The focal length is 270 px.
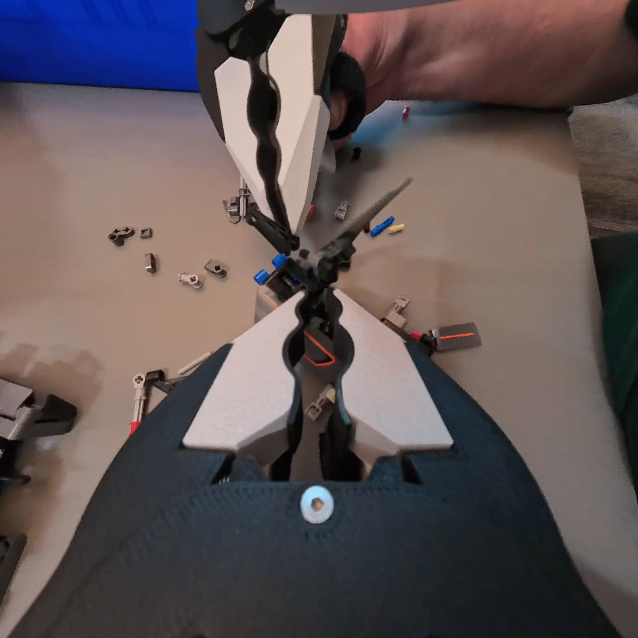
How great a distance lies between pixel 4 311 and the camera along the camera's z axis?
0.626 ft

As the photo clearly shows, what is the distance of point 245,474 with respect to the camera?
5.7 centimetres

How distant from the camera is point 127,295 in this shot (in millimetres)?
197

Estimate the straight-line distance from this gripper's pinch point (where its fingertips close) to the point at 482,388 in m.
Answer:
0.127

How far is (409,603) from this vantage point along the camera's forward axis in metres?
0.039

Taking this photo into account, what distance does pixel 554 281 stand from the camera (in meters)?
0.205

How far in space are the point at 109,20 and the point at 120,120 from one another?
0.069 m

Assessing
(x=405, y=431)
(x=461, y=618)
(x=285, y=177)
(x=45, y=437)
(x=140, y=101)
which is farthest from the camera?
(x=140, y=101)

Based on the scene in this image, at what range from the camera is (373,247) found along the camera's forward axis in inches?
8.41

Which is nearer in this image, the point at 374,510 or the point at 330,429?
the point at 374,510

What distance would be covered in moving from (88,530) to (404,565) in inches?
2.22

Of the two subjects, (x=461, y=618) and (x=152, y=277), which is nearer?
(x=461, y=618)

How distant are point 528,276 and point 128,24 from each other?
382 millimetres

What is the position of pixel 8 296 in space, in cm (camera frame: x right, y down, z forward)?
(-22.6, -1.7, 19.5)

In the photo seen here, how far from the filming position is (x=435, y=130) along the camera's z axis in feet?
0.846

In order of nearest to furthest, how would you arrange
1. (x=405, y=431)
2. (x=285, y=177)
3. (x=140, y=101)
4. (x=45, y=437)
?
1. (x=405, y=431)
2. (x=285, y=177)
3. (x=45, y=437)
4. (x=140, y=101)

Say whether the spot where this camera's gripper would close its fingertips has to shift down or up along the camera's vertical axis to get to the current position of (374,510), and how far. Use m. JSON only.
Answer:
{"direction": "down", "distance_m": 0.050}

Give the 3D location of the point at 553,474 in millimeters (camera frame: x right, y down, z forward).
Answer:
(140, 93, 160)

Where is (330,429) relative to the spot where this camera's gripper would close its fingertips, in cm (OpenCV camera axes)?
(0.7, 8.4, 1.4)

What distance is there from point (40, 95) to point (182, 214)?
22.1 cm

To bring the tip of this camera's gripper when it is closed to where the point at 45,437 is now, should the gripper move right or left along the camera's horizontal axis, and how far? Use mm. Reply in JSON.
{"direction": "left", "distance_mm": 168}

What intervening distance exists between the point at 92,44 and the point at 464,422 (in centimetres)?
39.5

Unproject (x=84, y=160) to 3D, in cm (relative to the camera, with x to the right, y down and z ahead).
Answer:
(-21.0, -14.2, 24.0)

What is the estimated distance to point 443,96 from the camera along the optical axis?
0.779 feet

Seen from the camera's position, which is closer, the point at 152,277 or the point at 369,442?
the point at 369,442

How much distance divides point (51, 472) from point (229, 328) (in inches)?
5.11

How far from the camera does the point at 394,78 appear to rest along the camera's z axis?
21.5 centimetres
